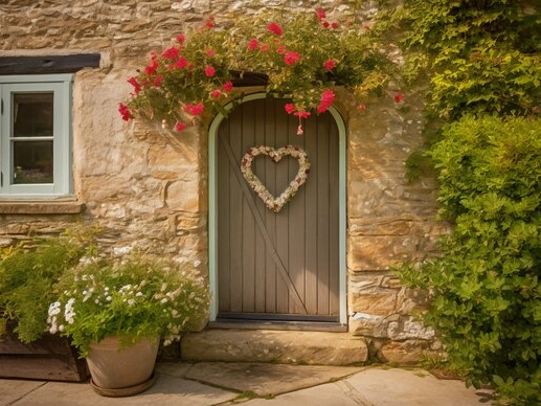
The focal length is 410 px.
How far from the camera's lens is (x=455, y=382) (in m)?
3.09

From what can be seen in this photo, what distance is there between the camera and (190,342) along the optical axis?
139 inches

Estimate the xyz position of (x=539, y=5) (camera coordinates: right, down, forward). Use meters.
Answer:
(2.25, -1.65, 3.38)

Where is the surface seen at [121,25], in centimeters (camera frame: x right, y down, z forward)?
(-133, -159, 370)

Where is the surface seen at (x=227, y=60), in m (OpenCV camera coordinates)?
(-0.34, -1.12, 3.23)

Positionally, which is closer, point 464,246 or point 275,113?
point 464,246

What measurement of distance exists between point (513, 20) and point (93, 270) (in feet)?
12.7

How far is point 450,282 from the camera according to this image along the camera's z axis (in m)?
2.80

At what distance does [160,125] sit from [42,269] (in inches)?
59.9

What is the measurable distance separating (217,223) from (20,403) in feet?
6.49

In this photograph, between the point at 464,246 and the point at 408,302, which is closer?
the point at 464,246

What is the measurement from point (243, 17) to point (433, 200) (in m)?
2.26

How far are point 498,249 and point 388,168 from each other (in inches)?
44.8

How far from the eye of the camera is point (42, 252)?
3.46 meters

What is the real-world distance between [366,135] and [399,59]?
2.35 feet

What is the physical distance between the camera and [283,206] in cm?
387

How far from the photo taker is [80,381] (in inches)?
125

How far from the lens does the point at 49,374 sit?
10.5ft

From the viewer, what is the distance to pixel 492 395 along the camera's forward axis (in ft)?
9.36

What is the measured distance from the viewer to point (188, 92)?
3335mm

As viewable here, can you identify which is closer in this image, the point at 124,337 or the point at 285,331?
the point at 124,337
